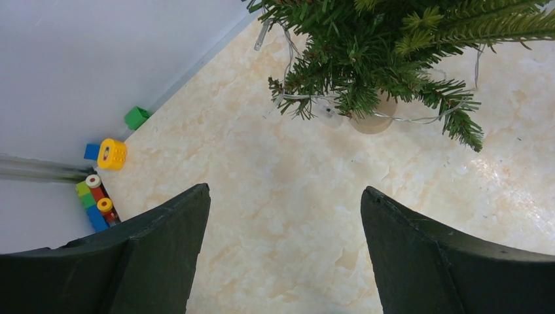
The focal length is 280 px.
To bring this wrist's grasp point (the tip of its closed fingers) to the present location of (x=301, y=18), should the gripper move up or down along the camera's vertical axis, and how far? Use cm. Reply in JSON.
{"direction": "up", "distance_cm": 10.0}

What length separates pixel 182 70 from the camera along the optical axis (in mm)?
600

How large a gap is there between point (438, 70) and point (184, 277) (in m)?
0.48

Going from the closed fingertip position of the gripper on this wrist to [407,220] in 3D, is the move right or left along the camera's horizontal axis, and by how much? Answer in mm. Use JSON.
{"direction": "right", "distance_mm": 43}

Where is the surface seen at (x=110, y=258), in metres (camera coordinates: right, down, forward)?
(-0.042, 0.025, 0.068)

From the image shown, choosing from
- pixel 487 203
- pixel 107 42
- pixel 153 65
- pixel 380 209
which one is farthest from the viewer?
pixel 153 65

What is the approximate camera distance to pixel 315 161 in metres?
0.48

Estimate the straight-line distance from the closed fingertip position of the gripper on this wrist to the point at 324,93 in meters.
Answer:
0.09

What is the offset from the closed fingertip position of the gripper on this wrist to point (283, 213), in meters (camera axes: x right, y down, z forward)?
(0.002, 0.077, 0.333)

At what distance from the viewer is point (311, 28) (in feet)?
0.57

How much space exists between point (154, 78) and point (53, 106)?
180 millimetres

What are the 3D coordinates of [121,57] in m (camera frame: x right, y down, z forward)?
(-0.286, -0.178, 0.498)

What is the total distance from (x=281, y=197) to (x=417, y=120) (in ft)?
0.83

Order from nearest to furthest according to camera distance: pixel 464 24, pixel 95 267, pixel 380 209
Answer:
1. pixel 95 267
2. pixel 380 209
3. pixel 464 24

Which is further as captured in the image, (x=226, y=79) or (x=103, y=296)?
(x=226, y=79)

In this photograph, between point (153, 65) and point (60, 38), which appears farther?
point (153, 65)

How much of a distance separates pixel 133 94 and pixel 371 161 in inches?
19.06

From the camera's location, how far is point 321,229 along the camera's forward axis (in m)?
0.46

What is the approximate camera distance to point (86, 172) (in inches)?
24.92

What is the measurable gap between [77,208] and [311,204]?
493 millimetres

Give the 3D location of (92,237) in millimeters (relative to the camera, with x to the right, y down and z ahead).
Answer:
(-55, 24, 82)

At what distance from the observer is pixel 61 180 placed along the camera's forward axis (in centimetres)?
59.4

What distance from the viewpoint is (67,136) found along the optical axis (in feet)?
1.81

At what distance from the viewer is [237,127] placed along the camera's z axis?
53.5cm

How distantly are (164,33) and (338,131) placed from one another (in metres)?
0.36

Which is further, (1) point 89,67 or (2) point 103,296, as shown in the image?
(1) point 89,67

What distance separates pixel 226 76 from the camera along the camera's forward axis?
1.844 ft
